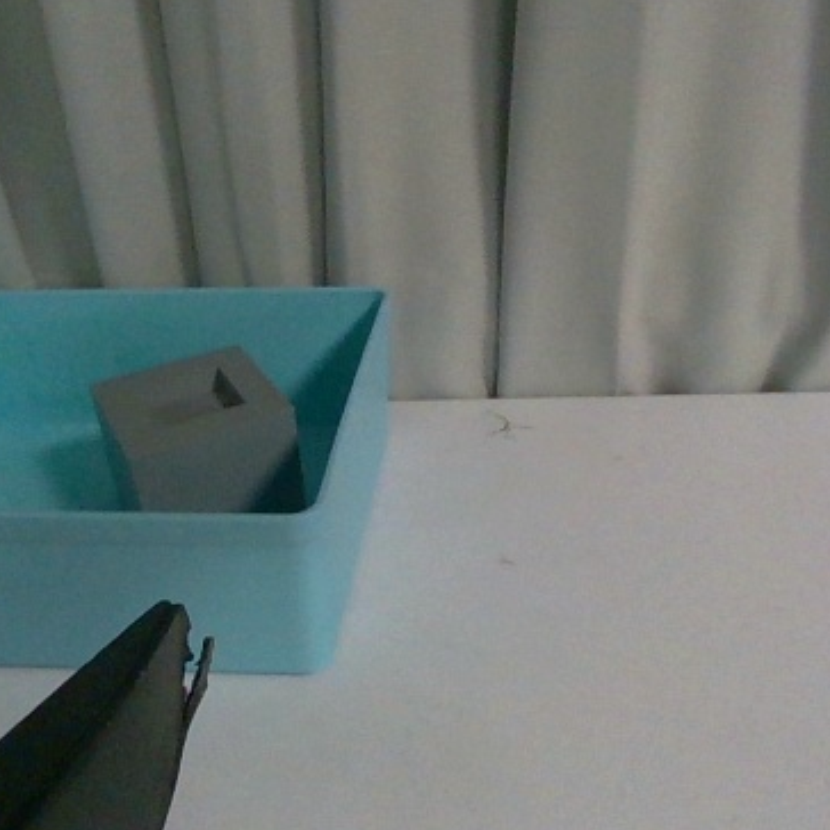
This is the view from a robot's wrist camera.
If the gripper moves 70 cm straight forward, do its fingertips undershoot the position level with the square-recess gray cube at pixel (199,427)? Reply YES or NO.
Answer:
NO
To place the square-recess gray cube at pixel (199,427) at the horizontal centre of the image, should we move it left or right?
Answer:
right
